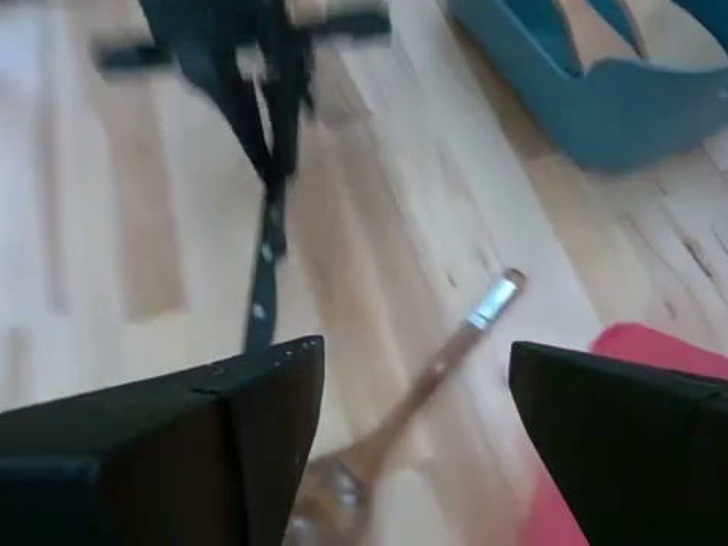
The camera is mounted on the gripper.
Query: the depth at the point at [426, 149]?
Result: ~38.3 cm
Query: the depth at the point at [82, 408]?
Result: ~5.2 cm
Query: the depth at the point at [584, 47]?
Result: ~34.0 cm
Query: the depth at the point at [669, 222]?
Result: ~33.8 cm
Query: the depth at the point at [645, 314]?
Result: ~31.5 cm
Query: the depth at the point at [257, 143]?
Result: ~33.5 cm
